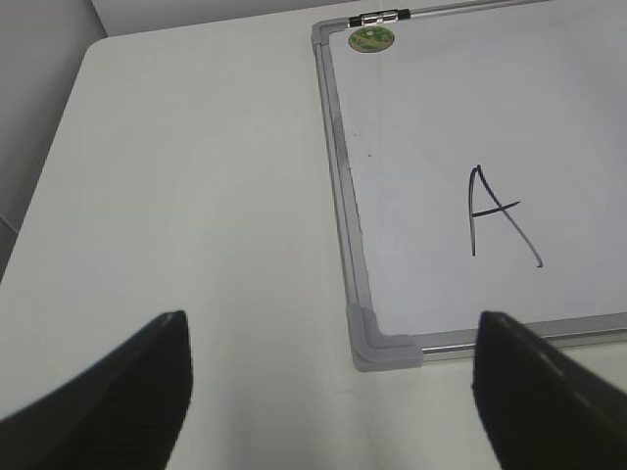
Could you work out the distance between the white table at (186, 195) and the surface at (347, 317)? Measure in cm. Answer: 20.3
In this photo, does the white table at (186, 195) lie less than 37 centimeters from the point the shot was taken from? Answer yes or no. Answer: no
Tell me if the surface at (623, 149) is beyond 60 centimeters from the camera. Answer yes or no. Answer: no
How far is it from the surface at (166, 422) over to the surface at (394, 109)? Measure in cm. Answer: 45.2
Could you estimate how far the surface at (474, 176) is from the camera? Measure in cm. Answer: 44.3
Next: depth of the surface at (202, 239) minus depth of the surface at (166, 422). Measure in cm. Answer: 32.7
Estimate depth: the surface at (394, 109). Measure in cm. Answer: 51.1
